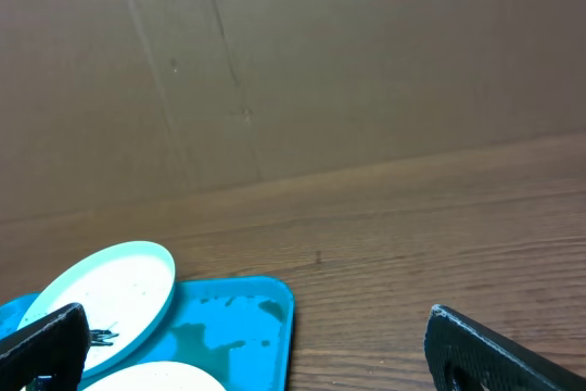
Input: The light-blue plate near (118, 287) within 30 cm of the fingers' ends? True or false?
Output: false
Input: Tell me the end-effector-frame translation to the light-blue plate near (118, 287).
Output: left by 17.2 cm / down by 21.5 cm / forward by 27.6 cm
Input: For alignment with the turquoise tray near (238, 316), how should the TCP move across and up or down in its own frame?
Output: left by 1.9 cm / down by 19.2 cm
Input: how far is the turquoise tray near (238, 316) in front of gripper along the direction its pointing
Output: about 20.3 cm
